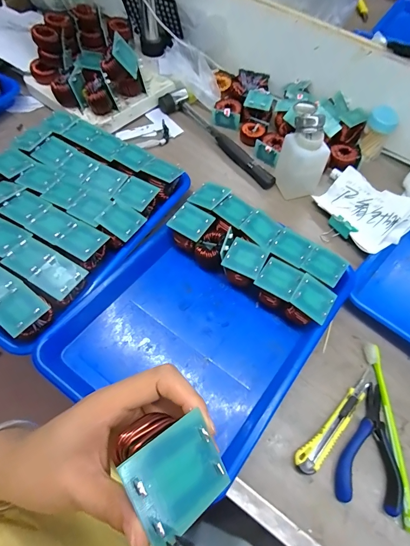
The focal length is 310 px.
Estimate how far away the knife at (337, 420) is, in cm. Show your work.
Opposite edges: (369, 367), (299, 472)
Real size parallel to the image plane ≈ 13.8 cm
Size in the image = sqrt((369 - 299)^2 + (472 - 367)^2) = 126 px
Distance = focal length * real size / size in the image = 310 * 13.8 / 126 = 34.0 cm
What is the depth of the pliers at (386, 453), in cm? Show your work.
Opposite edges: (371, 384), (396, 517)
Real size parallel to the image plane ≈ 14.4 cm
Size in the image = sqrt((396 - 371)^2 + (517 - 384)^2) = 135 px
Distance = focal length * real size / size in the image = 310 * 14.4 / 135 = 33.1 cm
